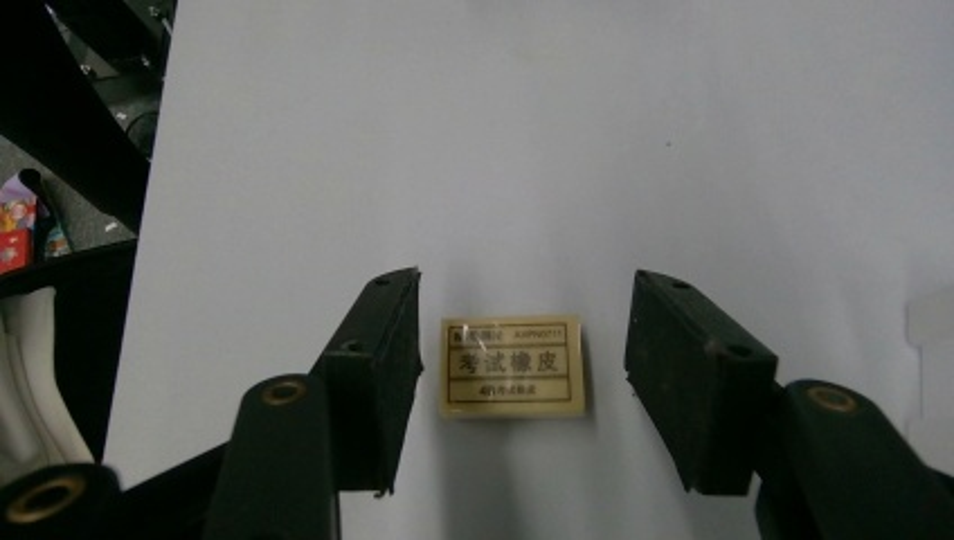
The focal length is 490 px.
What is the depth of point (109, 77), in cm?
110.4
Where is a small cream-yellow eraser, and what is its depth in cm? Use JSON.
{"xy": [514, 367], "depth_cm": 11.0}
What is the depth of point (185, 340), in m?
0.136
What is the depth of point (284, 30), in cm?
17.2
